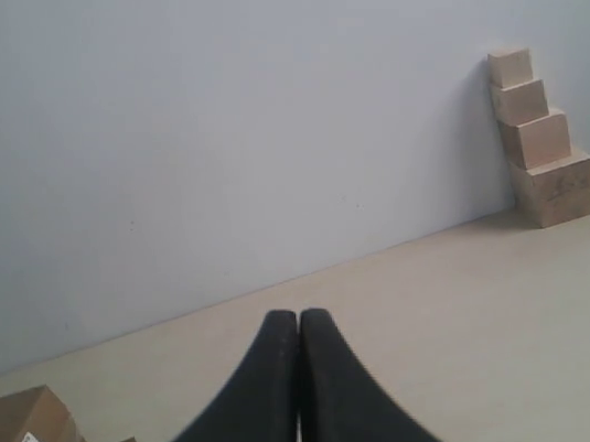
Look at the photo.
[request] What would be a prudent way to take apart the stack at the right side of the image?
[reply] Remove the pieces one at a time, starting from the top, so that the stack does not topple.
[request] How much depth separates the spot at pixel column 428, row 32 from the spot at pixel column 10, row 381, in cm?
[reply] ~13.5 centimetres
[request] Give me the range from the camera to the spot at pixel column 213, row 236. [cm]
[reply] ~76.9 centimetres
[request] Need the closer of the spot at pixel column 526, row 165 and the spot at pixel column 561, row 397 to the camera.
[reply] the spot at pixel column 561, row 397
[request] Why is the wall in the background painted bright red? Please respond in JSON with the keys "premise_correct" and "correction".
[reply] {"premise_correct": false, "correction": "The wall in the background is not bright red; it is a plain, pale greyish white."}
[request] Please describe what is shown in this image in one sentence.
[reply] The image shows a pale tabletop or floor against a plain light wall, with a stack of tan boxes at the upper right, part of another brown box at the lower left, and dark gripper fingers at the bottom centre.
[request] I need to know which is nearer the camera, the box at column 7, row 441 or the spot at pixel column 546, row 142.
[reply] the box at column 7, row 441
